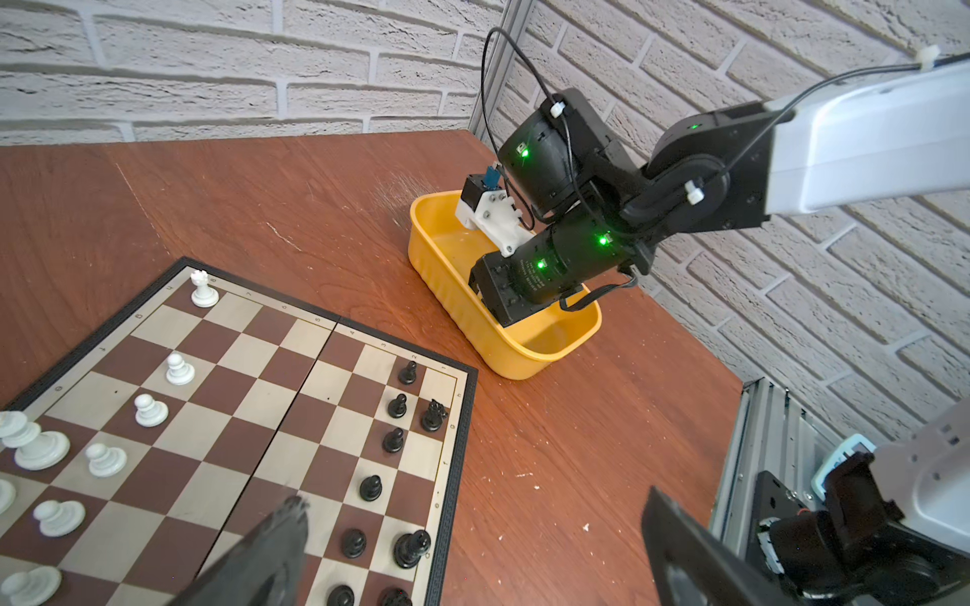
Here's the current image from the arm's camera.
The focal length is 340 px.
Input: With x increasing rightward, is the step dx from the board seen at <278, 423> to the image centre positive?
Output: yes
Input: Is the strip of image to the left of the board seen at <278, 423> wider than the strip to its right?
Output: no
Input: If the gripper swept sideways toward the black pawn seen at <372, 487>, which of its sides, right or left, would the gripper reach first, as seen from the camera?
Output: right
